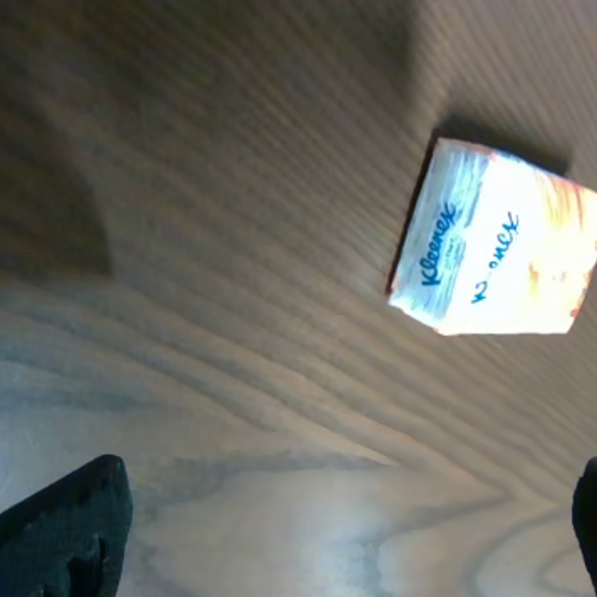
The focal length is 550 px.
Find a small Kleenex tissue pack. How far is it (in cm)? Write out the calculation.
Location: (507, 227)
Edges: (474, 333), (528, 163)
Span in pixels = sqrt((528 - 474)^2 + (333 - 163)^2) = 178 px
Real span ≈ 5.1 cm
Depth = focal length * real span / span in pixels = 550 * 5.1 / 178 = 15.8 cm
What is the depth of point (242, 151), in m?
0.130
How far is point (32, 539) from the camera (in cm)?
7.1
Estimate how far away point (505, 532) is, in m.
0.296
